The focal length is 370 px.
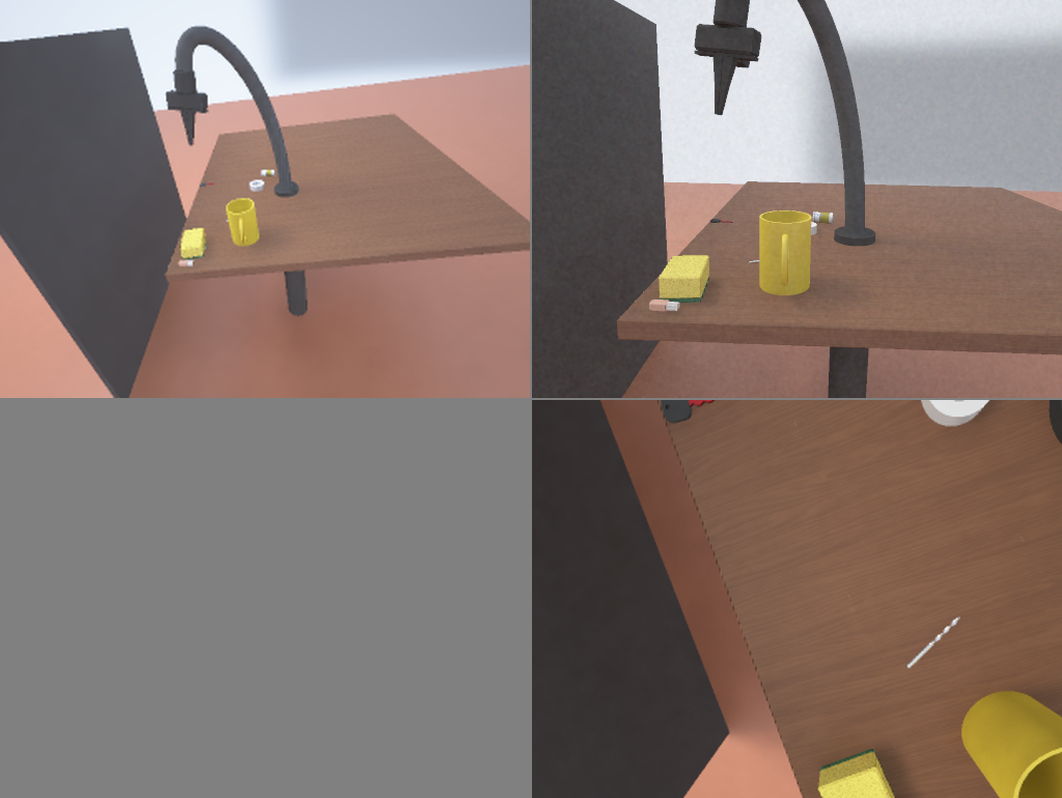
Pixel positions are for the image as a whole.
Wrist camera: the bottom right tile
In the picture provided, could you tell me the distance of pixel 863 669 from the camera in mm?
354

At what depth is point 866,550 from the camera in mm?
348

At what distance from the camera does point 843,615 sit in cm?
35.4

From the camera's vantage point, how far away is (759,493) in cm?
35.6

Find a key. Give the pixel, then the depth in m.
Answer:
(685, 403), 0.356 m
